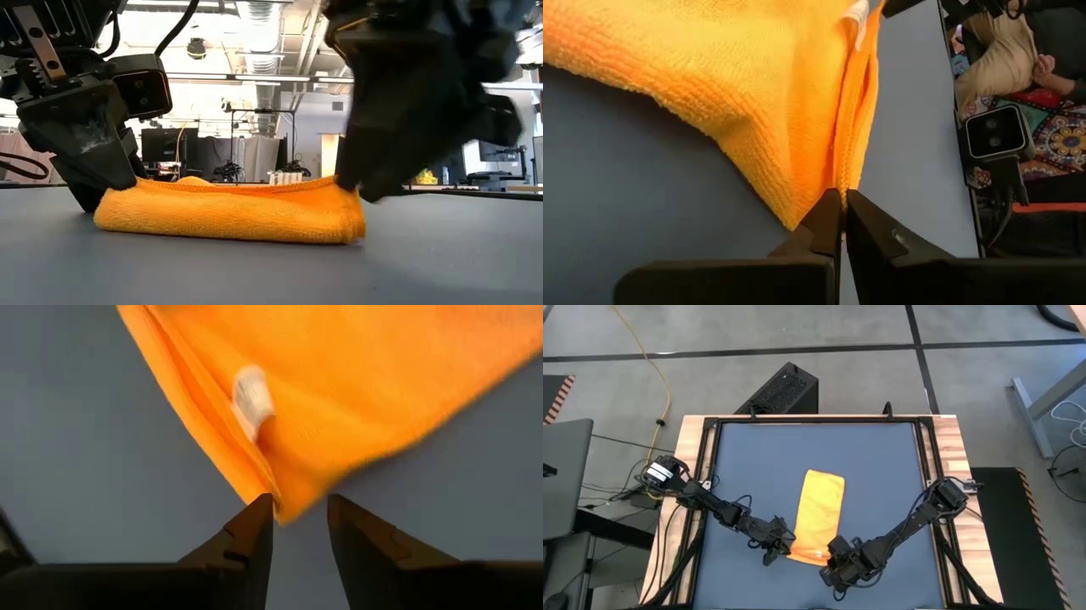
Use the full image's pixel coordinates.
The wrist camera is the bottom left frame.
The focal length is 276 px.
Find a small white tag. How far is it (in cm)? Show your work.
Position in the image: (253, 396)
Edges: (231, 409), (271, 398)
Span in the image = √((271 - 231)² + (409 - 398)²) = 41 px
Real span ≈ 2.0 cm
Distance = focal length · real span / span in the image = 276 · 2.0 / 41 = 13.5 cm
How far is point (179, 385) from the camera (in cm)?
13.9
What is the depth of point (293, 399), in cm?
12.6
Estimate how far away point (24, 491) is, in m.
0.205
